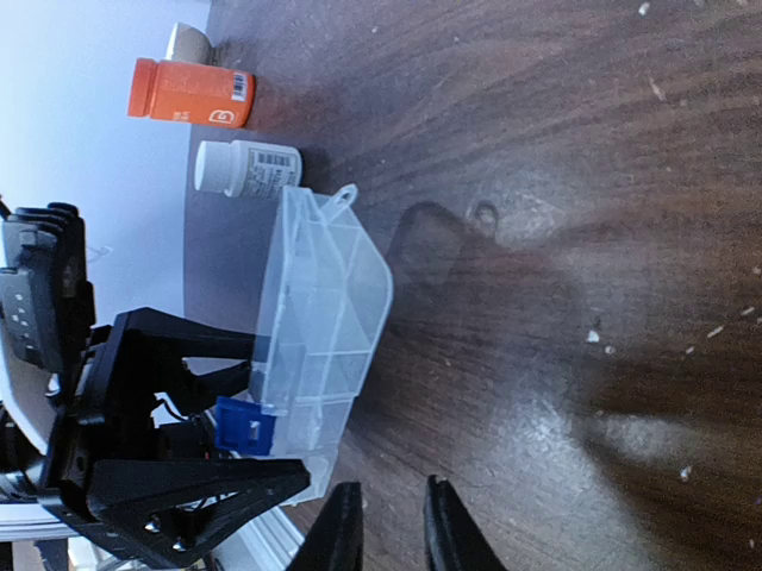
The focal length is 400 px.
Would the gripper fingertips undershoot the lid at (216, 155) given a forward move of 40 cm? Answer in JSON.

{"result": false}

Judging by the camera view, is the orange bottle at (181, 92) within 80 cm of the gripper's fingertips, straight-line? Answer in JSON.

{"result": true}

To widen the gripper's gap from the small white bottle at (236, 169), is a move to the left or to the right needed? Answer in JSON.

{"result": "right"}

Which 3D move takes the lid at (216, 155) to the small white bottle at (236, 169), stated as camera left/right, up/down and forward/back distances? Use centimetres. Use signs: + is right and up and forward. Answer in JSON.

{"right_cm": 1.0, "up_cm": -0.7, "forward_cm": 0.6}

